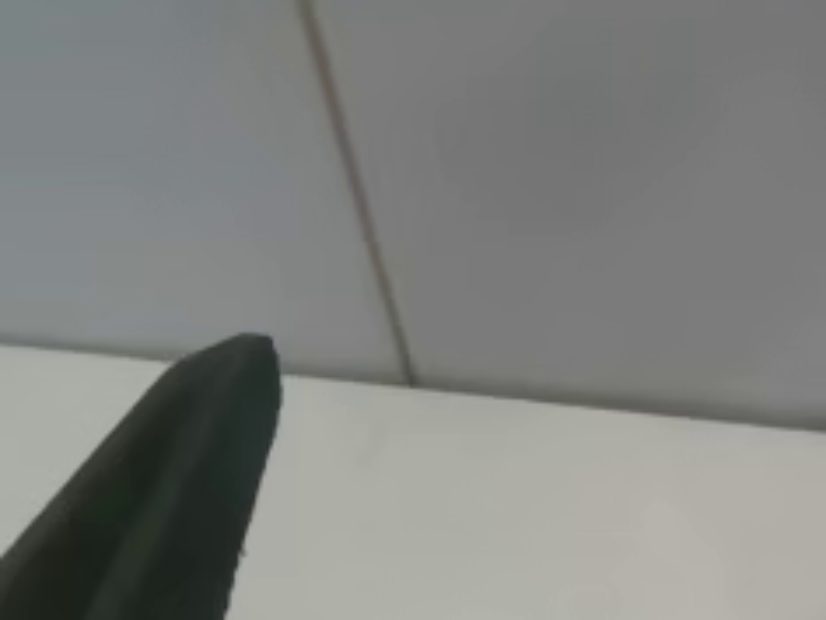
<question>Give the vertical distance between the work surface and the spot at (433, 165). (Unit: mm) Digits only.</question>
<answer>90</answer>
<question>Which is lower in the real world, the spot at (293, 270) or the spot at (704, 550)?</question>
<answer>spot at (704, 550)</answer>
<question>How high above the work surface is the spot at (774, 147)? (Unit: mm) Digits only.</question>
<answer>103</answer>
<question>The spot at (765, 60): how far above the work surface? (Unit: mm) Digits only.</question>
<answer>127</answer>
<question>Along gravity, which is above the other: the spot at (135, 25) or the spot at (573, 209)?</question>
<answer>spot at (135, 25)</answer>
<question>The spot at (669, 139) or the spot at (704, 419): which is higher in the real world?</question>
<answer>spot at (669, 139)</answer>
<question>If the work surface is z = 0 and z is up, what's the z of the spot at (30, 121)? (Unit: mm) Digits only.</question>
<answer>97</answer>
